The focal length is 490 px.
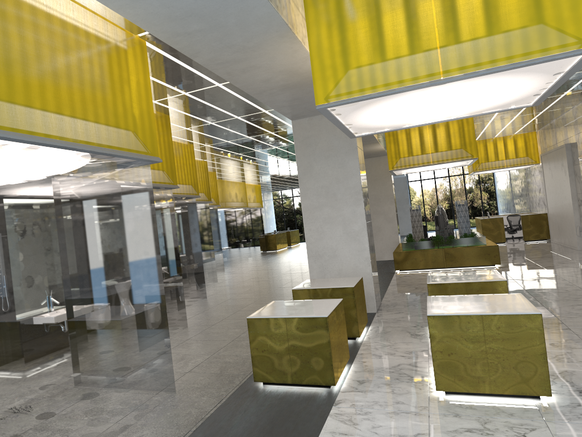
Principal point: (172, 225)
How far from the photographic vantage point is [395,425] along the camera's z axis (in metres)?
5.96

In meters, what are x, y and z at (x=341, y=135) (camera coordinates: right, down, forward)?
(4.47, -2.40, 12.86)

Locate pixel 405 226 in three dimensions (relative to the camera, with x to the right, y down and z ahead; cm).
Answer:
(2152, 3, 4492)

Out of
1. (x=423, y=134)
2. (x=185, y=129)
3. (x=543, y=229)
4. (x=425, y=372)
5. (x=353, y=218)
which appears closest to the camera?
(x=425, y=372)

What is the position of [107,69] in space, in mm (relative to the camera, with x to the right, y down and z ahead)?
(-949, -2290, 7095)

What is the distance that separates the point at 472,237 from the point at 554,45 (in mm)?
15536

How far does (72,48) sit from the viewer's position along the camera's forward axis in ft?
21.0

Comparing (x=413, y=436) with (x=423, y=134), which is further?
(x=423, y=134)

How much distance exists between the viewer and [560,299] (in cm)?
1187

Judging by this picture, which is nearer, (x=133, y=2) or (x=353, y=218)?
(x=133, y=2)

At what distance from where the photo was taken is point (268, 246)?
43.0 m

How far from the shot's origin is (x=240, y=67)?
332 inches

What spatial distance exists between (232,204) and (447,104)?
27.5 metres

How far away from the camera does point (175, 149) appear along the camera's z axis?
17.2 metres

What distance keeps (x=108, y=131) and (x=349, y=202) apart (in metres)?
8.14

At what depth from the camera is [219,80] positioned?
10799 millimetres

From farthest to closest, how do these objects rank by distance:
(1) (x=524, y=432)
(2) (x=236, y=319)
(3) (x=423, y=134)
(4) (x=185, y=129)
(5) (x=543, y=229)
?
(5) (x=543, y=229) > (3) (x=423, y=134) > (4) (x=185, y=129) > (2) (x=236, y=319) > (1) (x=524, y=432)

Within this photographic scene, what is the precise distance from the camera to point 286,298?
54.0 feet

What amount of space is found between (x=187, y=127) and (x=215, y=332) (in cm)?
653

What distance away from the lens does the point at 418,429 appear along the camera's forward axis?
579cm

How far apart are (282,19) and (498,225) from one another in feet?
86.1

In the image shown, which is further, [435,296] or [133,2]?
[435,296]

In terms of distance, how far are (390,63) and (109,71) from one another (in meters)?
3.83
